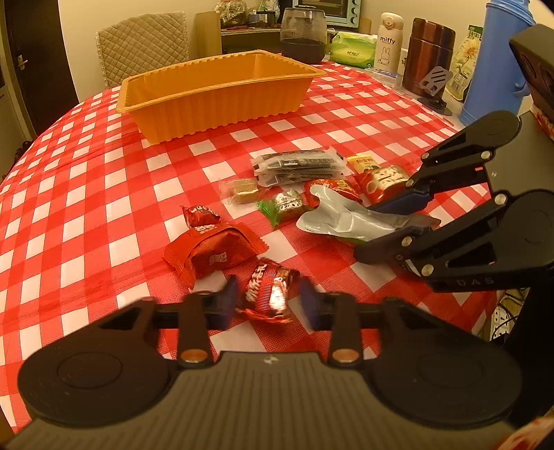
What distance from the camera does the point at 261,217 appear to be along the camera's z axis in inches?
8.41

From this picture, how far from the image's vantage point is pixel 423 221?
0.141 meters

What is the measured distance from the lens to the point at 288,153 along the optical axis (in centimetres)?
23.9

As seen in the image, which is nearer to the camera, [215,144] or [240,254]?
[240,254]

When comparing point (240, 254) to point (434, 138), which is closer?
point (240, 254)

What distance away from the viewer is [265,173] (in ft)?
0.738

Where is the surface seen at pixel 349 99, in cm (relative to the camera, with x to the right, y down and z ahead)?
(14.0, -21.1, 40.7)

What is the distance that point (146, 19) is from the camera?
0.796m

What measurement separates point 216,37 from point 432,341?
3.910 ft

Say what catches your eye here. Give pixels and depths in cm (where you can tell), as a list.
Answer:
- clear tan sweet [242, 190]
- green candy [284, 204]: 20.3 cm
- blue jug [495, 62]
- shiny red wrapped candy [268, 294]: 13.7 cm
- big red packet [215, 256]: 16.4 cm
- dark glass [304, 33]

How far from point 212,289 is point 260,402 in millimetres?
128

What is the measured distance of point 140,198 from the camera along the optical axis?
0.755 feet

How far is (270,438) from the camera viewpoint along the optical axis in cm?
3.5

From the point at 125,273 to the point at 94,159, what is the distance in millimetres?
205

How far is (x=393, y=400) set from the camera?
0.040 metres

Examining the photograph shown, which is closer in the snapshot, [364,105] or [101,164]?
[101,164]

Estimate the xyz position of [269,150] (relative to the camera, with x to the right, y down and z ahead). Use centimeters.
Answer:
(-0.1, -7.7, 28.4)

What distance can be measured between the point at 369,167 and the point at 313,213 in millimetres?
103
